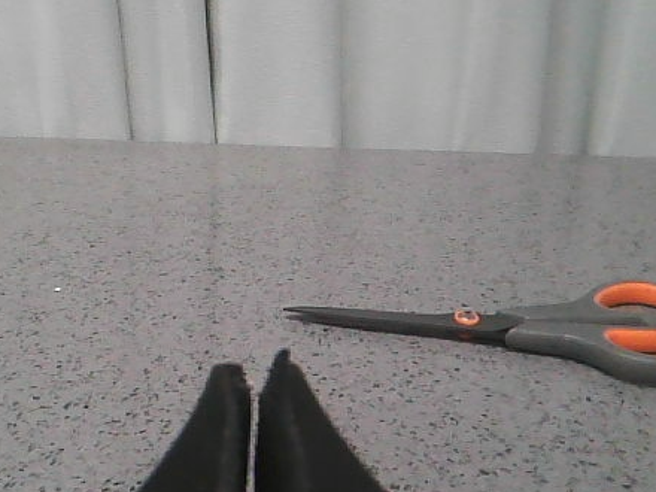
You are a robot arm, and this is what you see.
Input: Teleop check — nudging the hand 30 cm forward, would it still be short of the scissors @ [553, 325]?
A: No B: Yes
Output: A: No
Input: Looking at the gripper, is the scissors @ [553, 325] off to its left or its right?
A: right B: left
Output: A: right
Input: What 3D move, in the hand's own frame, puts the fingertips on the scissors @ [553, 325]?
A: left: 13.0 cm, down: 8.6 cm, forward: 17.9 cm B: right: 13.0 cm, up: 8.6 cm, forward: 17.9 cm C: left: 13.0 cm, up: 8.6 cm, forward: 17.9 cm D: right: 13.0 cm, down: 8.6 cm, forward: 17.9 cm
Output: D: right: 13.0 cm, down: 8.6 cm, forward: 17.9 cm
